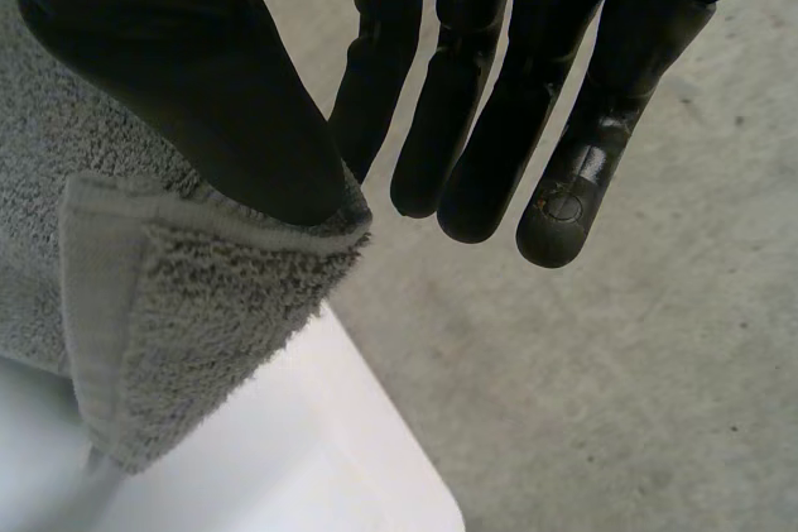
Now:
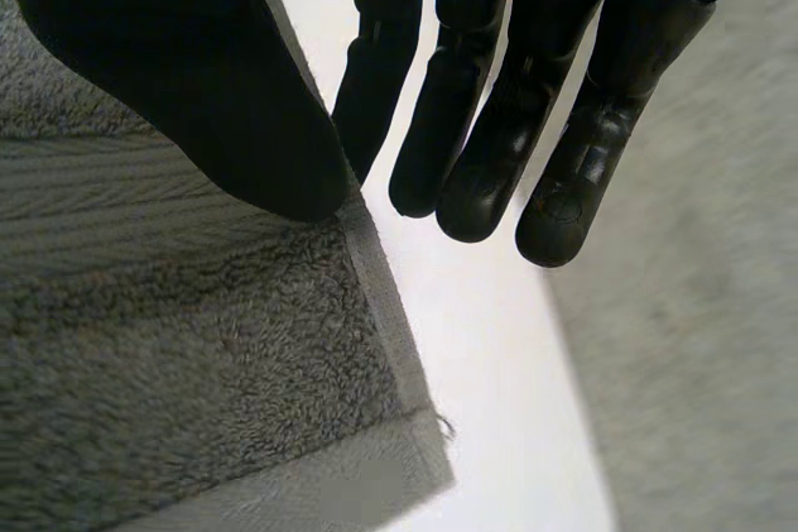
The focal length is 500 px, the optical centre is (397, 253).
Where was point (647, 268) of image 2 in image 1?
[420, 326]
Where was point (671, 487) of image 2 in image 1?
[484, 469]
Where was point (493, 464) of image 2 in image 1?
[341, 500]
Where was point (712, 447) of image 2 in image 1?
[497, 432]
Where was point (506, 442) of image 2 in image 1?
[350, 481]
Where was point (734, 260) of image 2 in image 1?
[465, 307]
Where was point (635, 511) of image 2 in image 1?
[470, 496]
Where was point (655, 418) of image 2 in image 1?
[459, 426]
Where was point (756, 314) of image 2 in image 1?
[488, 336]
